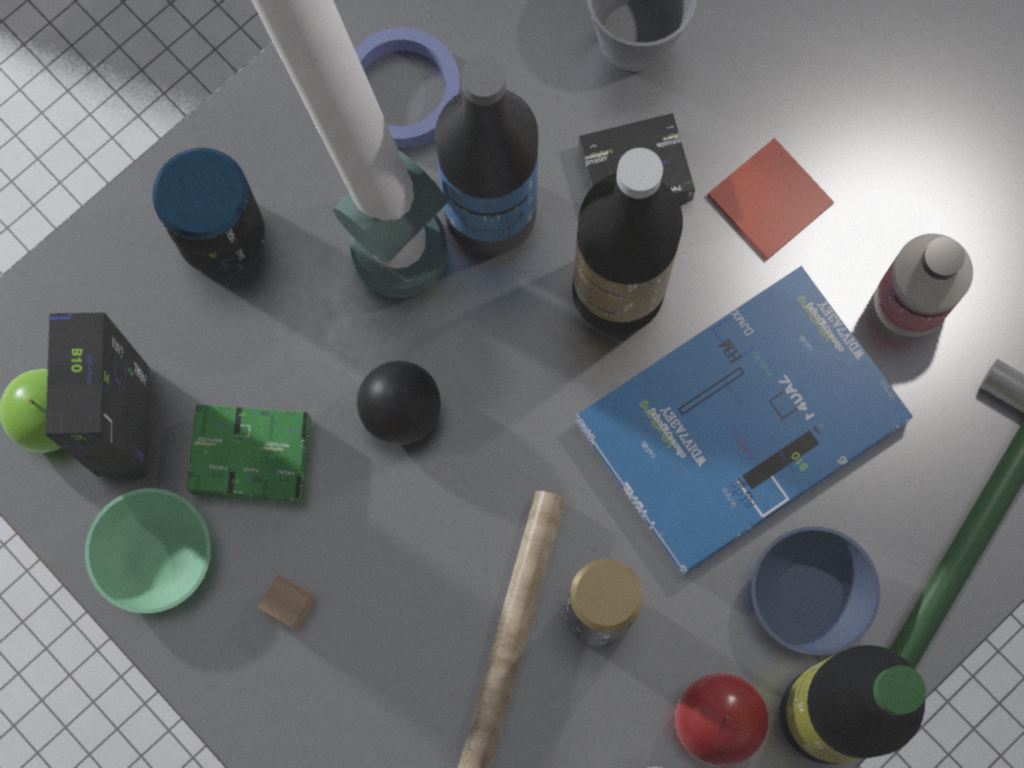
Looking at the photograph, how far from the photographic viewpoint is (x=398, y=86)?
1.633 m

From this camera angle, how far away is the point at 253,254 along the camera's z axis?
1586mm

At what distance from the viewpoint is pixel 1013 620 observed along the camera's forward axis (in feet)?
7.459

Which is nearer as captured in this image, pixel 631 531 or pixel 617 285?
pixel 617 285

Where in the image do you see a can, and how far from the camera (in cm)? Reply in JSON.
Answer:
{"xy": [604, 602], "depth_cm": 140.3}

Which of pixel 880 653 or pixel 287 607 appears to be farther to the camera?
pixel 287 607

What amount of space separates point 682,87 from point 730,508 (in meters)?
0.363

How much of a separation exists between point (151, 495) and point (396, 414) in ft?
0.677

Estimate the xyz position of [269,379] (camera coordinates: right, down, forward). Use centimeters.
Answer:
(-19.7, -0.4, 157.8)

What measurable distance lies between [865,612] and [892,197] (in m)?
0.348

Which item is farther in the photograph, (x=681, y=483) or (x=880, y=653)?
(x=681, y=483)

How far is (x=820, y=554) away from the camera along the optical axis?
1535mm

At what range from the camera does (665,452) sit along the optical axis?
5.045 feet

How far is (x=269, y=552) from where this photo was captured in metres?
1.547

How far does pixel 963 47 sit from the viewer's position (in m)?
1.638

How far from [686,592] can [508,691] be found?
16.3 centimetres

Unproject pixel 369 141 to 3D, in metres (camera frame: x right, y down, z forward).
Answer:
(-0.098, -0.167, 1.340)

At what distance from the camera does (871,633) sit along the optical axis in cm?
153.1
